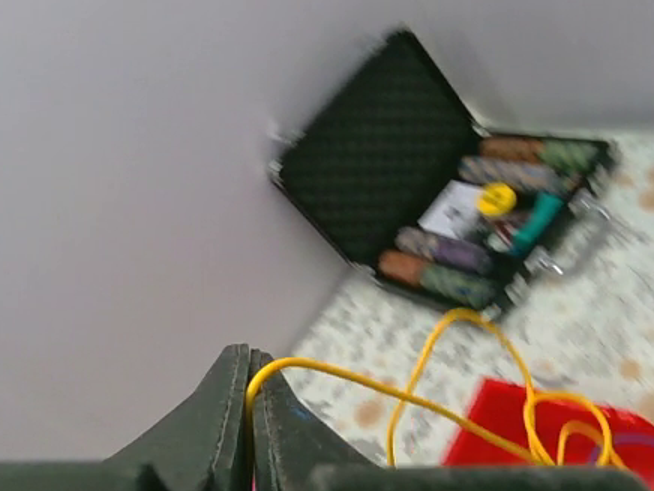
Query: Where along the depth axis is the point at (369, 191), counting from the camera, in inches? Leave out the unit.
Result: 34.6
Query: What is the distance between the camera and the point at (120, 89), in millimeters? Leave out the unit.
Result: 663
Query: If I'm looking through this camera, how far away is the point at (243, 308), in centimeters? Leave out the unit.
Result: 81.7
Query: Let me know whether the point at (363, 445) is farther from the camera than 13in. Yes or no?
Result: yes
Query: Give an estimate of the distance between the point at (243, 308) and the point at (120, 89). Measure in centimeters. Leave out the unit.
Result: 33.0
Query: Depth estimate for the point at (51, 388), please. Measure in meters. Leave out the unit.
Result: 0.646
